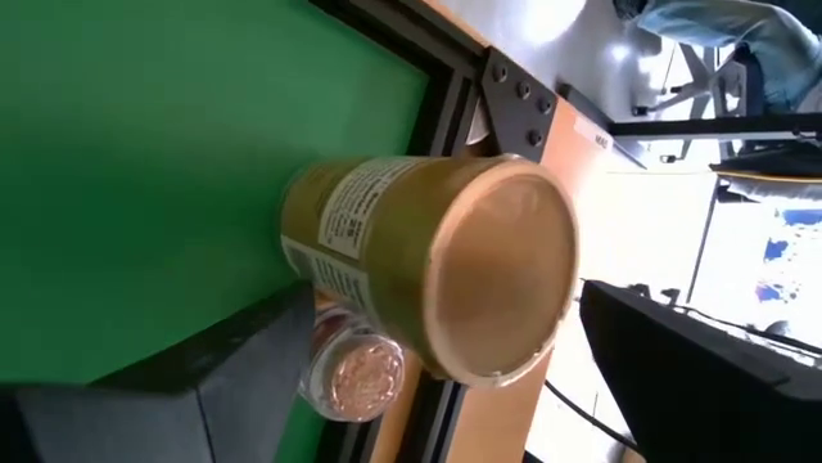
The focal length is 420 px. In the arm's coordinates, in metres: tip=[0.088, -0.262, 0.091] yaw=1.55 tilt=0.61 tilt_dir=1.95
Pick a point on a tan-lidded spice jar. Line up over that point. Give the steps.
Tan-lidded spice jar: at (495, 277)
Going straight down, the gripper lands at: (450, 301)
Error right in the picture ≈ 0.004 m
Error up in the picture ≈ 0.008 m
Picture right, in the arm's axes = (cos(yaw), sin(yaw)) = (cos(1.55), sin(1.55)) = (0.021, 1.000)
Picture up, in the arm's axes = (-sin(yaw), cos(yaw)) = (-1.000, 0.021)
Move = error right × picture right + error up × picture up = 0.004 × (0.021, 1.000) + 0.008 × (-1.000, 0.021) = (-0.008, 0.004) m
Goal = tip + move = (0.088, -0.262) + (-0.008, 0.004) = (0.080, -0.258) m
Length of the move = √((-0.008)² + 0.004²) = 0.009 m
Lined up already (within 0.02 m)? 0.009 < 0.02, so yes
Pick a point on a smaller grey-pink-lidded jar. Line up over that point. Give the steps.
Smaller grey-pink-lidded jar: at (364, 376)
Going straight down, the gripper lands at: (450, 301)
Error right in the picture ≈ -0.005 m
Error up in the picture ≈ -0.037 m
Picture right, in the arm's axes = (cos(yaw), sin(yaw)) = (cos(1.55), sin(1.55)) = (0.021, 1.000)
Picture up, in the arm's axes = (-sin(yaw), cos(yaw)) = (-1.000, 0.021)
Move = error right × picture right + error up × picture up = -0.005 × (0.021, 1.000) + (-0.037) × (-1.000, 0.021) = (0.037, -0.006) m
Goal = tip + move = (0.088, -0.262) + (0.037, -0.006) = (0.125, -0.268) m
Length of the move = √(0.037² + (-0.006)²) = 0.037 m
Lined up already (within 0.02 m)? 0.037 ≥ 0.02, so no
